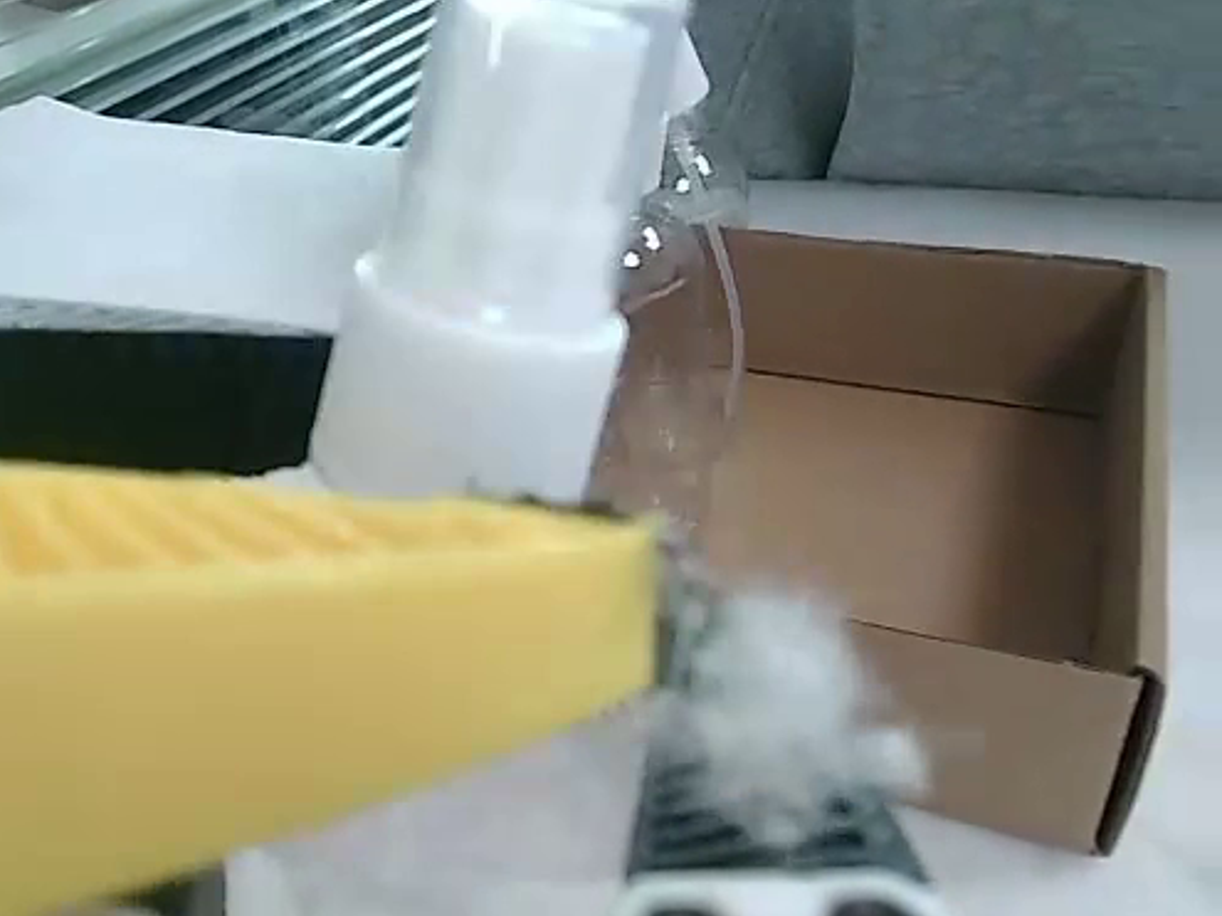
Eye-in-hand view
### Ignoring the half of the frame that the brown cardboard box at x=951, y=455 is missing from, which half remains to look at, right or left?
right

### If I push the brown cardboard box at x=951, y=455 from its left side, will it move toward the centre or away from the centre of the photo?
away from the centre

